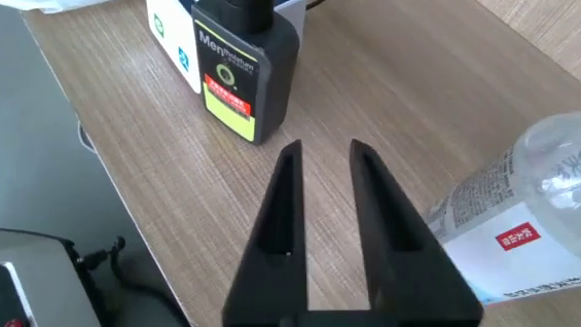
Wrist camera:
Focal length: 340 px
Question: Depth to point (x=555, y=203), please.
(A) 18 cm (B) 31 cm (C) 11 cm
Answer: (C) 11 cm

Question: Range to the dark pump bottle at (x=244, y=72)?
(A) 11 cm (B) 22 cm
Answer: (B) 22 cm

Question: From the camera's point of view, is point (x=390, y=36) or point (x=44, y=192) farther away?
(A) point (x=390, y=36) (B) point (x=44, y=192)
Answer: (B) point (x=44, y=192)

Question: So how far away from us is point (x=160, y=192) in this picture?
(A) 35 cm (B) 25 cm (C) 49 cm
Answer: (B) 25 cm

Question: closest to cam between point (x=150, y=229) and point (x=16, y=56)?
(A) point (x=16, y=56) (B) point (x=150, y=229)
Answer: (B) point (x=150, y=229)

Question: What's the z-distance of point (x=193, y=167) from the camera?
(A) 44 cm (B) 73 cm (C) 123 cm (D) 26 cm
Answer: (D) 26 cm

